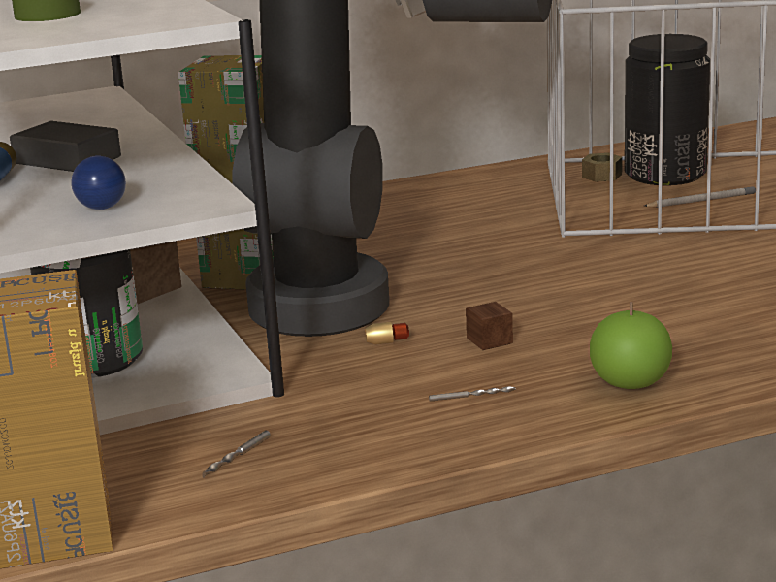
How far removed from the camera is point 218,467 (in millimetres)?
986

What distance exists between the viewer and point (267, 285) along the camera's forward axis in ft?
3.466

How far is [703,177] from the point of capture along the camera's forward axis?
1.539 metres

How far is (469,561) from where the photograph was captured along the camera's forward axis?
194.2cm

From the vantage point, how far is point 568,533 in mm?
1987

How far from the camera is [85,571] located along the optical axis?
89.0 cm

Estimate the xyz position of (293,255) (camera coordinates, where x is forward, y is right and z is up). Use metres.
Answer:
(1.197, -0.080, 0.030)

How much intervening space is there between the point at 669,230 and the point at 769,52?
56.8 centimetres

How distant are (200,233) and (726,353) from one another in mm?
423

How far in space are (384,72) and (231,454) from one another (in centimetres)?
76.7

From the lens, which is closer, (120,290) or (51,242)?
(51,242)

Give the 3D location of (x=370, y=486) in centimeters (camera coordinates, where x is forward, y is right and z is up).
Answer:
(95.5, -1.2, -13.1)

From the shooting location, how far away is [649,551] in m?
2.051

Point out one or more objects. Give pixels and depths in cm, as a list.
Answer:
- block (64, 145): 114.9 cm
- pen (703, 197): 146.3 cm

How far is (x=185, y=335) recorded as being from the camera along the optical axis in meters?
1.183

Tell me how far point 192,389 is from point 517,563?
0.994 m

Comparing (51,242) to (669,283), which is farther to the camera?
(669,283)

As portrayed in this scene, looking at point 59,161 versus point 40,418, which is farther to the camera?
point 59,161
